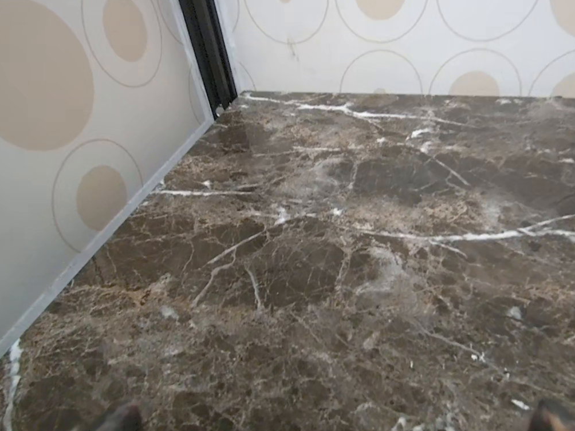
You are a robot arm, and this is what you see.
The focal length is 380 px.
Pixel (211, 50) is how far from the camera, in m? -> 0.481 meters
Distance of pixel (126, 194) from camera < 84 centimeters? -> Yes
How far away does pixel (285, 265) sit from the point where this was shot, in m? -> 0.263 meters
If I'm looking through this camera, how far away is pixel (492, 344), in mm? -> 194 millimeters
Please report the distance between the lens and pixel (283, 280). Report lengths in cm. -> 25.4 centimeters
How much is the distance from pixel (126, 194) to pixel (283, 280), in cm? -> 23.8 centimeters
